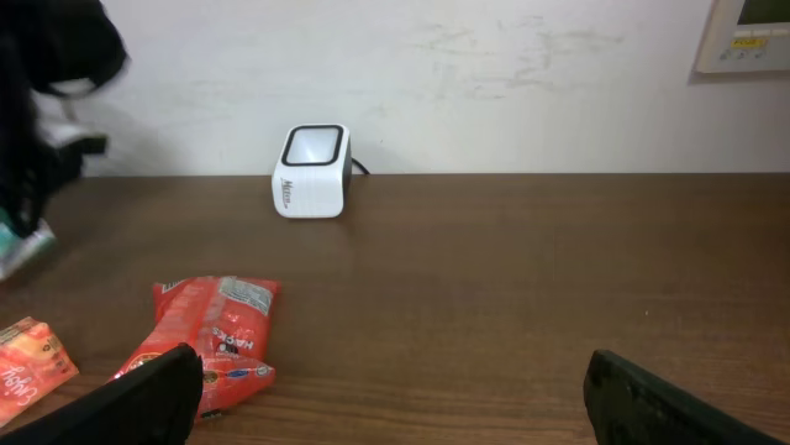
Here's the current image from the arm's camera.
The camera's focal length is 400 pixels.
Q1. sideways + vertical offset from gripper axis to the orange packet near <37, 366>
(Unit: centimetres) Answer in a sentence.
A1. In the tool frame, pointing the fingers straight at the orange packet near <37, 366> calls for a shift of 25.4 cm left and 14.1 cm down.

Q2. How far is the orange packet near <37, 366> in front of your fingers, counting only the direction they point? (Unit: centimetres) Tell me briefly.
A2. The orange packet near <37, 366>: 14.1 cm.

